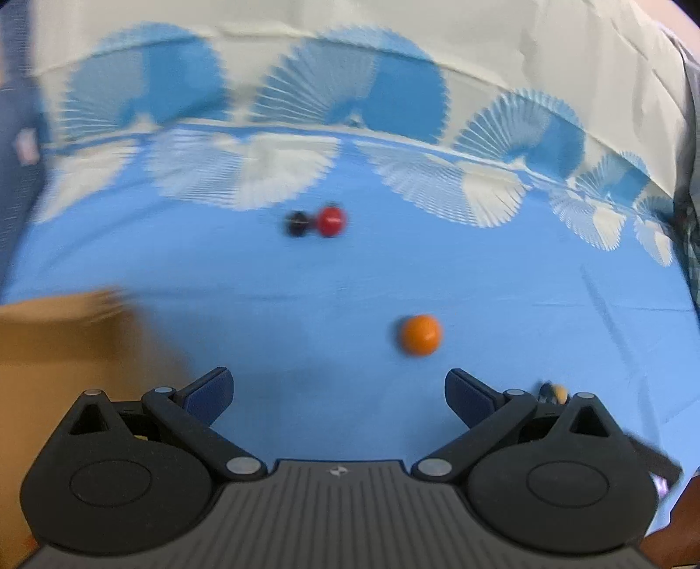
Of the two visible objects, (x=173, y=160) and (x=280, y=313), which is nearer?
(x=280, y=313)

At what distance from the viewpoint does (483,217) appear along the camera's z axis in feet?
1.33

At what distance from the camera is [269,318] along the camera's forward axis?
0.983 feet

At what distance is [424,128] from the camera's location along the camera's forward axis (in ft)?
1.38

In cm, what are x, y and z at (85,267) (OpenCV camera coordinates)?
(-28.8, -2.8, 28.3)

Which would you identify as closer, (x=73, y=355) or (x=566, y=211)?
(x=73, y=355)

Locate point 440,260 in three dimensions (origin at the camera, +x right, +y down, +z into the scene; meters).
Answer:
(0.113, -0.036, 0.359)

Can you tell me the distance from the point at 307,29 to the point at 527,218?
1.318ft

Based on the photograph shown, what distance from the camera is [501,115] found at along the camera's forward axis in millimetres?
400

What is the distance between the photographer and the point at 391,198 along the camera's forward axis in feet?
1.27

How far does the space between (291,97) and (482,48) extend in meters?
0.27

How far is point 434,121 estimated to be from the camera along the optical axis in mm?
411

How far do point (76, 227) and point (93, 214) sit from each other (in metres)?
0.03

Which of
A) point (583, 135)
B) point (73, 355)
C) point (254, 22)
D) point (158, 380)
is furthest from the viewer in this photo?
point (583, 135)

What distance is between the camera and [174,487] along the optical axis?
49 millimetres

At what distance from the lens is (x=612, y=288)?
15.72 inches

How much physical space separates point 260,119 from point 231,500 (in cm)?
43.6

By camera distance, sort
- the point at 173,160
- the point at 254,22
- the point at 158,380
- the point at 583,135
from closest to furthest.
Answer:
the point at 158,380 < the point at 254,22 < the point at 173,160 < the point at 583,135

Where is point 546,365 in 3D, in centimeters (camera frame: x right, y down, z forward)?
(24.0, 8.5, 32.1)

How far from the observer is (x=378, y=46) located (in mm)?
318

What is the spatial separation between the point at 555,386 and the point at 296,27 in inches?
20.11

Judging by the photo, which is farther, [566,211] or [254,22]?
[566,211]

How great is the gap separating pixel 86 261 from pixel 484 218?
1.651 feet
